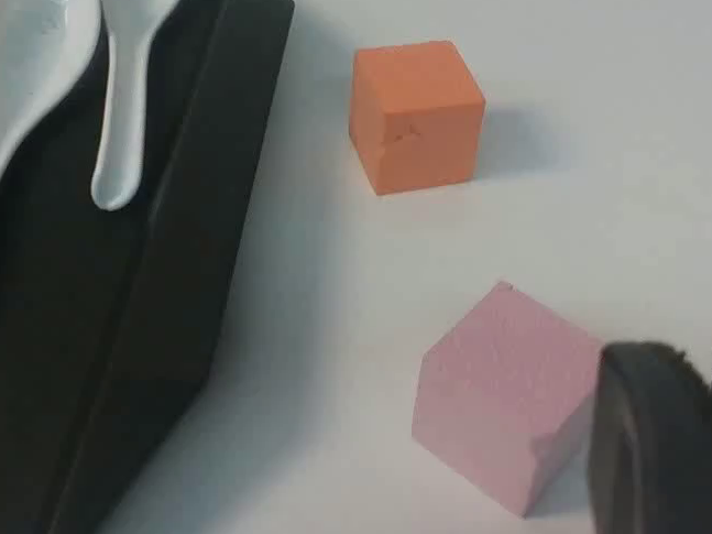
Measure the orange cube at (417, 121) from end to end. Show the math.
Physical span ≈ 4.5 cm
Opposite edges: (409, 44), (425, 188)
Span in the image = √((425 − 409)² + (188 − 44)²) = 145 px
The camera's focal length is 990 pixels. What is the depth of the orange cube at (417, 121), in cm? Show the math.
Distance from the camera = focal length × physical span ÷ span in the image = 990 × 4.5 ÷ 145 = 30.7 cm
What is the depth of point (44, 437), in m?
0.243
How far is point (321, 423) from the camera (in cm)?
25.2
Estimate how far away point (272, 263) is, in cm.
29.1
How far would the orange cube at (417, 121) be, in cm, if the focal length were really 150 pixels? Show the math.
Distance from the camera = focal length × physical span ÷ span in the image = 150 × 4.5 ÷ 145 = 4.7 cm
